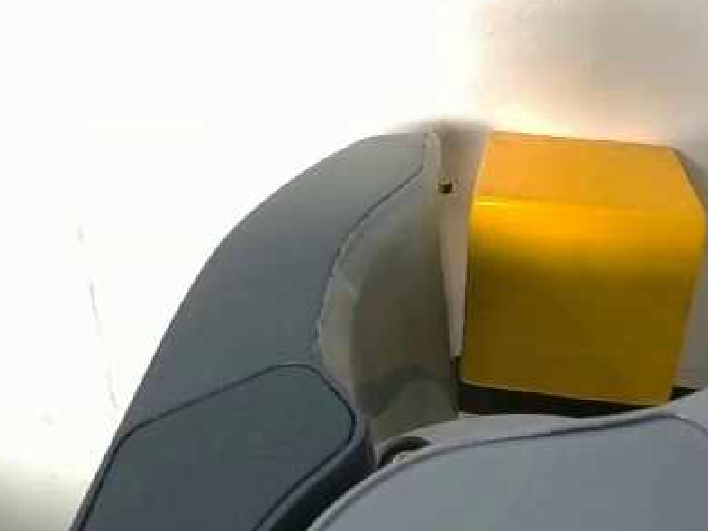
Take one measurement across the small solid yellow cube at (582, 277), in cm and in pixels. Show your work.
Real span: about 3.8 cm
Edges: (465, 271), (695, 284)
Span in pixels = sqrt((695 - 465)^2 + (284 - 271)^2) = 230 px
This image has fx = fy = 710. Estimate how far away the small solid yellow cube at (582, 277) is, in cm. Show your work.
Depth = focal length * real span / span in pixels = 710 * 3.8 / 230 = 11.7 cm
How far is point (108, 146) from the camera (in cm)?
17.5
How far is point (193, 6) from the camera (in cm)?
15.7
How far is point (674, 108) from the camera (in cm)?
15.0
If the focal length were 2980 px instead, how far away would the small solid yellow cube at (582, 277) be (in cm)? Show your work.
Depth = focal length * real span / span in pixels = 2980 * 3.8 / 230 = 49.2 cm
